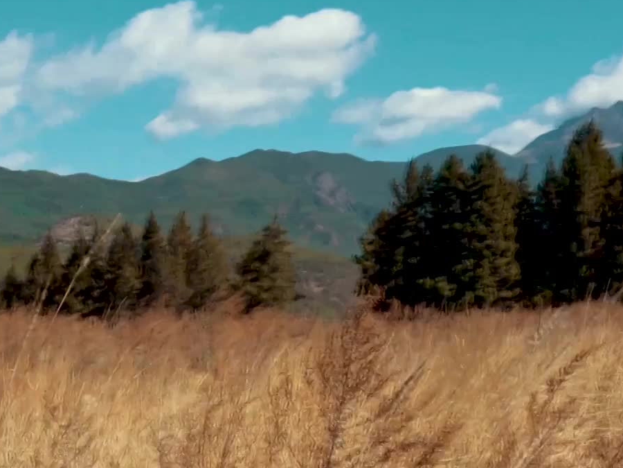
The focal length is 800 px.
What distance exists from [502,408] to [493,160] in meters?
33.5

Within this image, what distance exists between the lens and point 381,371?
245 cm

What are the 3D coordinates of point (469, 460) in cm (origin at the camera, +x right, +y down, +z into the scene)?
(57, 82, 292)

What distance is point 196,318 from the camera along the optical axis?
7090 millimetres

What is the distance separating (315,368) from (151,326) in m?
4.00

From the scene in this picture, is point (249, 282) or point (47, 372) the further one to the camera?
point (249, 282)

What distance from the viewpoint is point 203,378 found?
3.83 meters

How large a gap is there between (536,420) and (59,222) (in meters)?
1.84

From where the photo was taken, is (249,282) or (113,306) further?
(249,282)

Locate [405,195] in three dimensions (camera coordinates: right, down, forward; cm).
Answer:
(481, -194, 4094)

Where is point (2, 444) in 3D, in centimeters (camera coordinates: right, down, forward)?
(-109, 74, 277)

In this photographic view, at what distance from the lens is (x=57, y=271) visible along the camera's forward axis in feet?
9.10

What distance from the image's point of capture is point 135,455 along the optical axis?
287 centimetres

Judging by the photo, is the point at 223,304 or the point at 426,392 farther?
the point at 223,304

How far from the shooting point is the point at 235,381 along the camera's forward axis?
3.68m

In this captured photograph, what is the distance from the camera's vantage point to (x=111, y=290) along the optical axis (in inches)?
1586

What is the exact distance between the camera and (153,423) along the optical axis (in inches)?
124

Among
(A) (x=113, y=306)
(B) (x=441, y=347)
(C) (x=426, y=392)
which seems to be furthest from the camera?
(A) (x=113, y=306)

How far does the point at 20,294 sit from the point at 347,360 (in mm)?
38492

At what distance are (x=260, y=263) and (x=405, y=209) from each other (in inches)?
300

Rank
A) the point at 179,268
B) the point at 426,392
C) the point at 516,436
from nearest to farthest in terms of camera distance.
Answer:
1. the point at 516,436
2. the point at 426,392
3. the point at 179,268

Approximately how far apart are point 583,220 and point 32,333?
3047cm

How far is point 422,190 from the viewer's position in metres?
39.3
